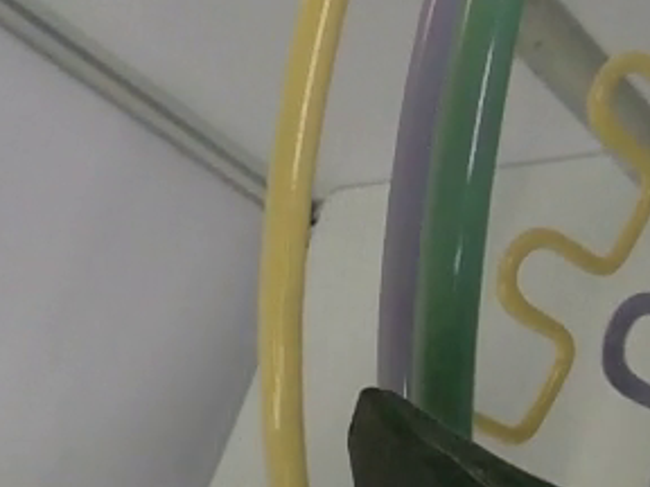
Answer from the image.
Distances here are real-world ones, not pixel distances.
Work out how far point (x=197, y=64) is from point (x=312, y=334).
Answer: 26.7 centimetres
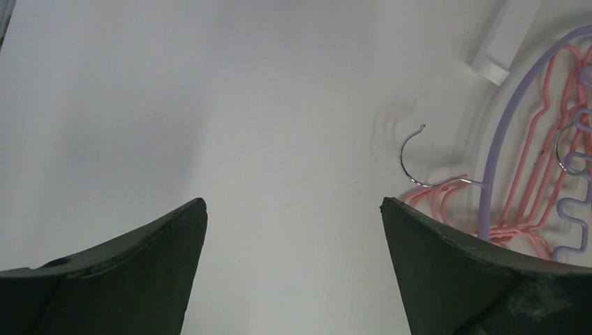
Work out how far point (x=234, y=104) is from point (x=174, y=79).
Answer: 6.2 centimetres
